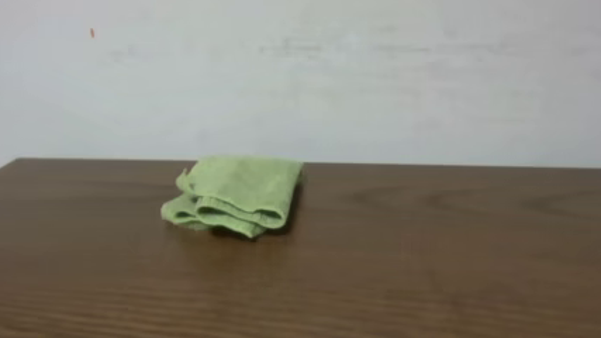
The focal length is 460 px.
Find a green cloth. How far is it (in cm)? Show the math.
Pixel: (238, 189)
Edge pixels: (177, 185), (290, 201)
Size in pixels = sqrt((290 - 177)**2 + (201 - 185)**2) = 114 px
Physical size ~ 12.6 cm
Depth = focal length * physical size / size in pixels = 460 * 12.6 / 114 = 50.8 cm
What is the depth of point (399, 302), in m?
0.38
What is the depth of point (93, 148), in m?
0.71
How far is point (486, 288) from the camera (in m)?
0.39
